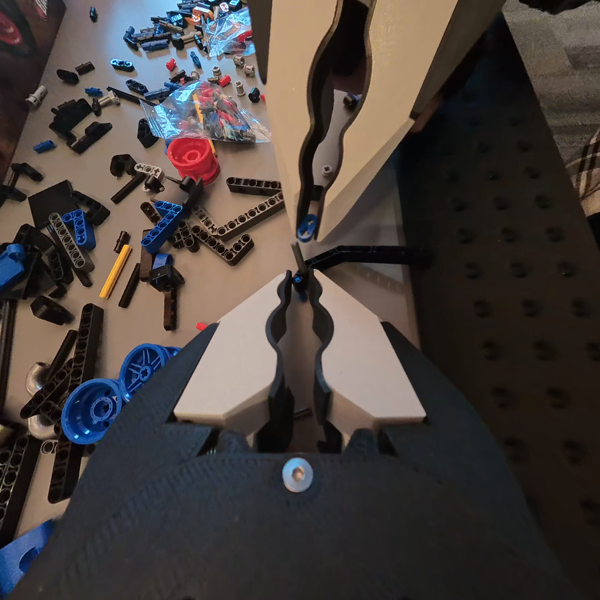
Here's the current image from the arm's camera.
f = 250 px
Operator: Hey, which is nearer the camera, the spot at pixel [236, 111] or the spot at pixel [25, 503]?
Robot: The spot at pixel [25, 503]
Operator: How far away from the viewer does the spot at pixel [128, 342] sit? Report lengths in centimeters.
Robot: Roughly 15.8cm
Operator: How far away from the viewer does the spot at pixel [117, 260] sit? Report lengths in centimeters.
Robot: Roughly 17.1cm
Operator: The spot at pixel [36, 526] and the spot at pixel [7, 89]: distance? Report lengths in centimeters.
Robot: Roughly 32.6cm
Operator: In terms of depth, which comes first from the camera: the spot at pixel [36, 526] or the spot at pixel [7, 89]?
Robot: The spot at pixel [36, 526]
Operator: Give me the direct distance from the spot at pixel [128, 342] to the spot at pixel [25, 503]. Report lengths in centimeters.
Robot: Roughly 9.3cm
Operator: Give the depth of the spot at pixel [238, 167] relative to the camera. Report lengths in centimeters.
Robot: Roughly 19.6cm
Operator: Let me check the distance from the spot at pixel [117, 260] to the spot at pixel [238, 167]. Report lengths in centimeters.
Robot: Roughly 11.0cm
